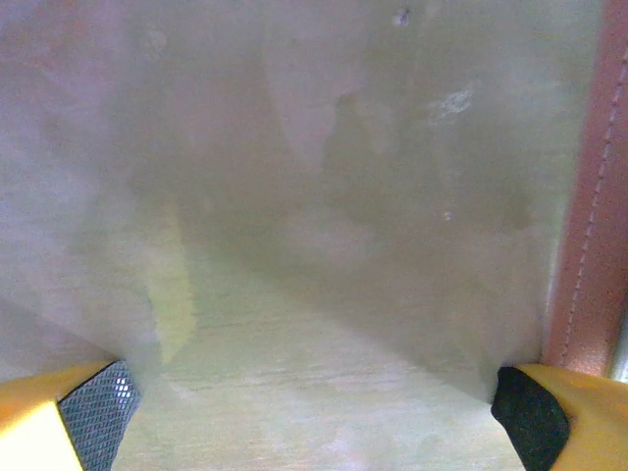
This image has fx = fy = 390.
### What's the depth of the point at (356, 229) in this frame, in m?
Around 0.073m

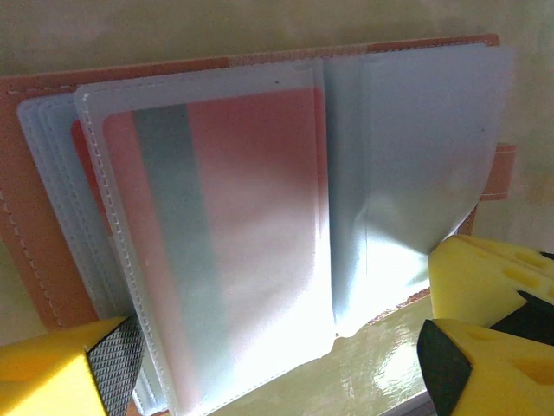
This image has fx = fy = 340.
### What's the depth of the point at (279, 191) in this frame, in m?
Around 0.091m

